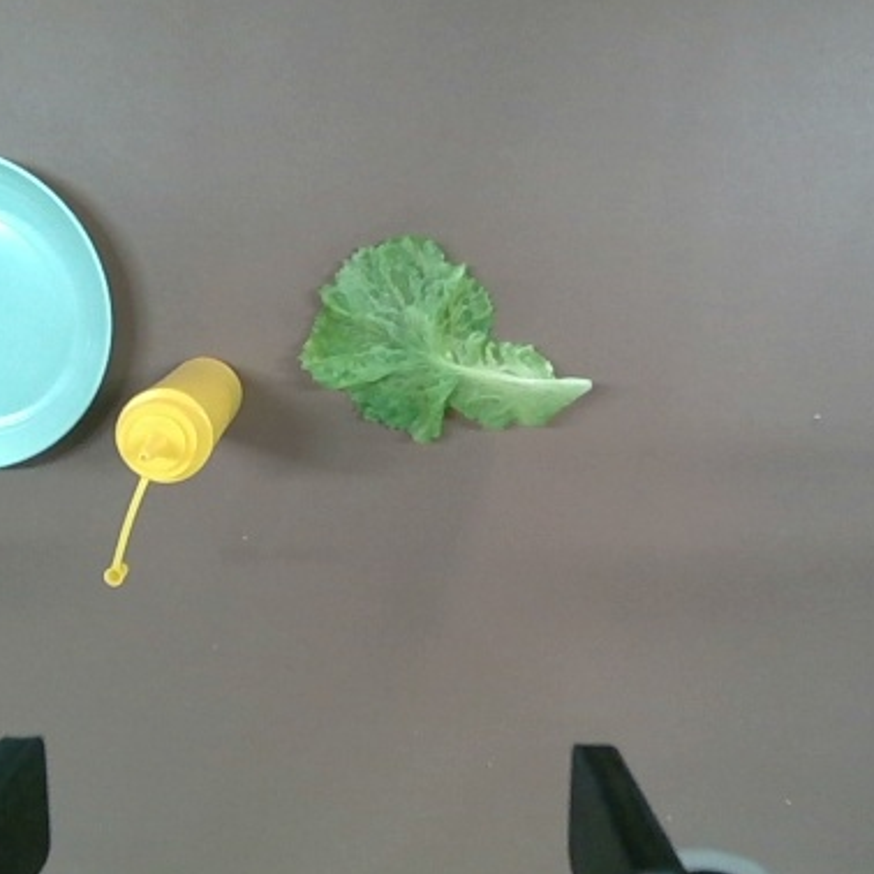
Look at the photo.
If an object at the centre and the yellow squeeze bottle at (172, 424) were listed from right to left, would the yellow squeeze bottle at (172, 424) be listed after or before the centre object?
After
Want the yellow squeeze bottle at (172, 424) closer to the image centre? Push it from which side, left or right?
Left
